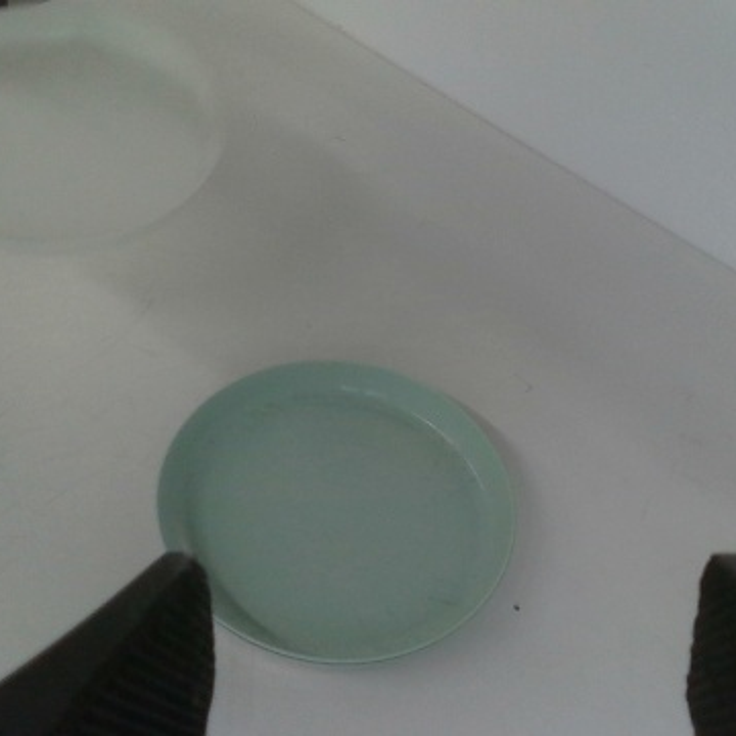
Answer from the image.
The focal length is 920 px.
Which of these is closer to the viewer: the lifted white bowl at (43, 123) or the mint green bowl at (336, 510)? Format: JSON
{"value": "mint green bowl"}
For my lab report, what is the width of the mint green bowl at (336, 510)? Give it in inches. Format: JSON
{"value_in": 7.4}
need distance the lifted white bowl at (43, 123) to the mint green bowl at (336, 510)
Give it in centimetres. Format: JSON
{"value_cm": 33.3}
